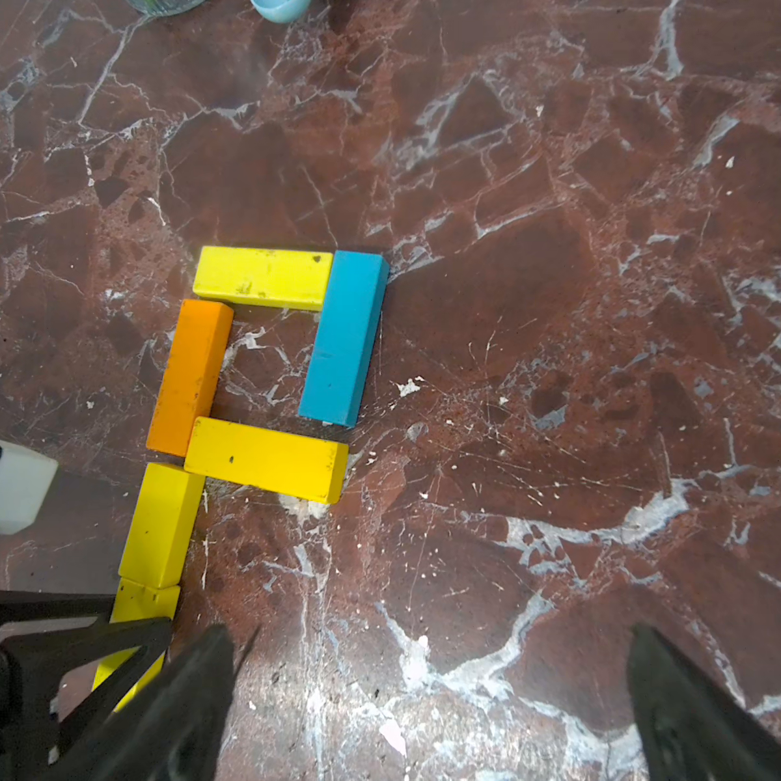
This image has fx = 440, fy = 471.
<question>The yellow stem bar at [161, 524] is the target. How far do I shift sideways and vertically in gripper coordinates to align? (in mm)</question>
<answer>left 149mm; down 84mm</answer>
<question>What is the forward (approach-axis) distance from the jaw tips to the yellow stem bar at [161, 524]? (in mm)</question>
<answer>~126mm</answer>
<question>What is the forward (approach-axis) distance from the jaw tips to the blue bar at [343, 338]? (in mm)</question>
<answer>~165mm</answer>
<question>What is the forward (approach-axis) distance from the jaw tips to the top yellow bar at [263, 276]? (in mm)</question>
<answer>~198mm</answer>
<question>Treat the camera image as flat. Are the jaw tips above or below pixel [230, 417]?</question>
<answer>below</answer>
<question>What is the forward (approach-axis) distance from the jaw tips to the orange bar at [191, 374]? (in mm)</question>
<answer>~173mm</answer>
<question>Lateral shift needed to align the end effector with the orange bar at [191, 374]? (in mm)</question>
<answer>left 140mm</answer>
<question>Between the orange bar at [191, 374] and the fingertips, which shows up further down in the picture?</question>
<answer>the fingertips</answer>
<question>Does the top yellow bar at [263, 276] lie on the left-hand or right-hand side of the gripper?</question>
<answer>left</answer>
